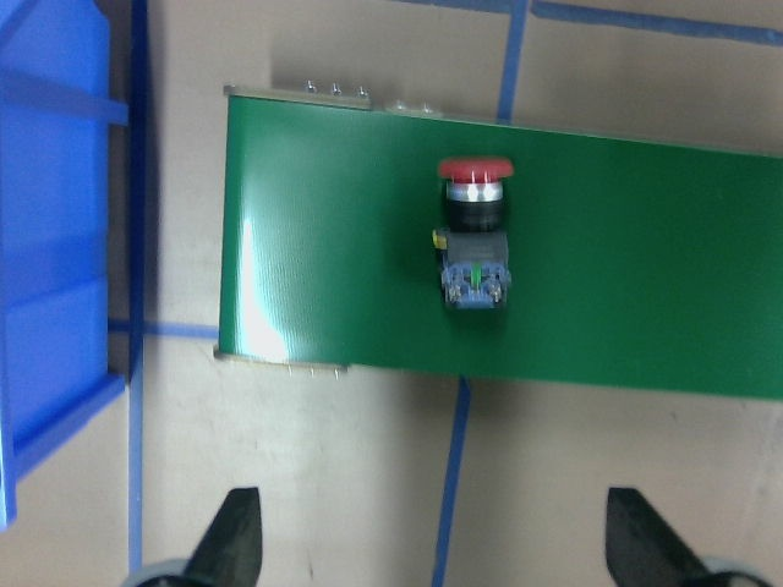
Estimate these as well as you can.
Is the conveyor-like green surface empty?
No, there is an object lying on it.
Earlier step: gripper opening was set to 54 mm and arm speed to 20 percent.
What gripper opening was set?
54 mm
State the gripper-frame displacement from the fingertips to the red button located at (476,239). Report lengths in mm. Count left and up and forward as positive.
[-32, +71, +165]
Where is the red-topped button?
The red-topped button is on the green surface.
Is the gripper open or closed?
The gripper is open, with its two fingers wide apart.
